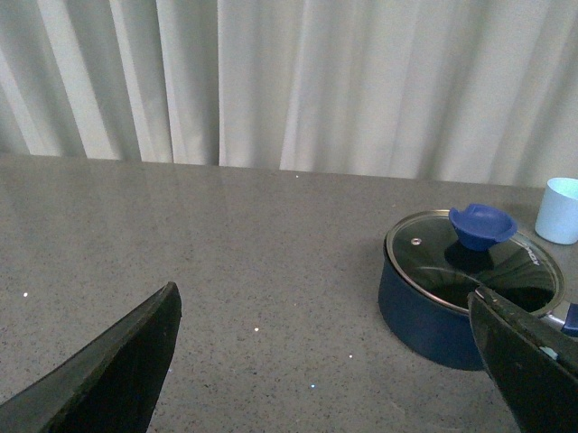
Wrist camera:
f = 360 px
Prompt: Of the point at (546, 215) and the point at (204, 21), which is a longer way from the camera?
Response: the point at (204, 21)

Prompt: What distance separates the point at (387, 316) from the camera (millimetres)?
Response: 392 mm

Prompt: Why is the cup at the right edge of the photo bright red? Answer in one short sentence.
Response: The cup isn't red; it is light blue.

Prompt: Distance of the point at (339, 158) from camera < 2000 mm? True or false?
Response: true

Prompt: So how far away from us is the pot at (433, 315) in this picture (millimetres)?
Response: 328 mm

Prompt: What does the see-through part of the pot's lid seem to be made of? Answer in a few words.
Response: Clear glass

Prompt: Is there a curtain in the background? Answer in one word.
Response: Yes

